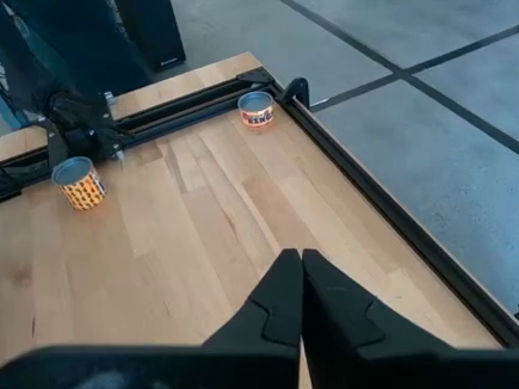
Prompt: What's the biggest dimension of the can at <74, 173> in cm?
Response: It's 8.7cm long.

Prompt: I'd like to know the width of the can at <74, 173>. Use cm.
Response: Around 5.8cm, I'd say.

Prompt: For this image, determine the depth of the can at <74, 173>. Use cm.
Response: Roughly 60.1cm.

